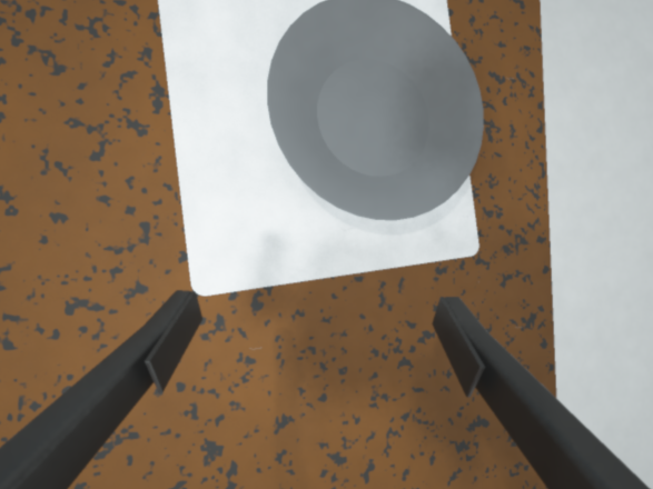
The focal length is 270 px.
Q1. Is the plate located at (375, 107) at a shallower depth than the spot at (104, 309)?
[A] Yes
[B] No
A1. [B] No

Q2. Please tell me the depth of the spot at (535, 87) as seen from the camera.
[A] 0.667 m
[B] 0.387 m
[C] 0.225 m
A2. [C] 0.225 m

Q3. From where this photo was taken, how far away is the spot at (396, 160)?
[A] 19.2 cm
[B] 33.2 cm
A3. [A] 19.2 cm

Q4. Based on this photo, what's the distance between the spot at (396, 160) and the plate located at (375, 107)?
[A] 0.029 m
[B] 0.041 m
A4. [B] 0.041 m

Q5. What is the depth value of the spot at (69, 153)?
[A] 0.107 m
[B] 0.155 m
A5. [B] 0.155 m

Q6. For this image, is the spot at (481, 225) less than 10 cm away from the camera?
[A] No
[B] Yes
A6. [A] No

